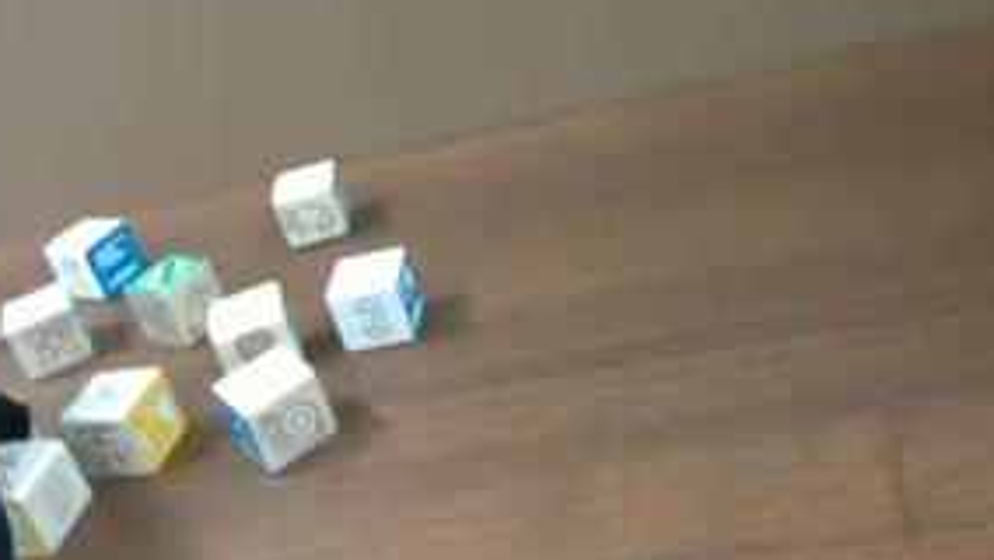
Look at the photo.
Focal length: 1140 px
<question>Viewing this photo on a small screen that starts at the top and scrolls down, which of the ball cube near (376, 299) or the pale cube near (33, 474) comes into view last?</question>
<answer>The pale cube.</answer>
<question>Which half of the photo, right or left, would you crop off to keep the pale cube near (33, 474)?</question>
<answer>Right.</answer>
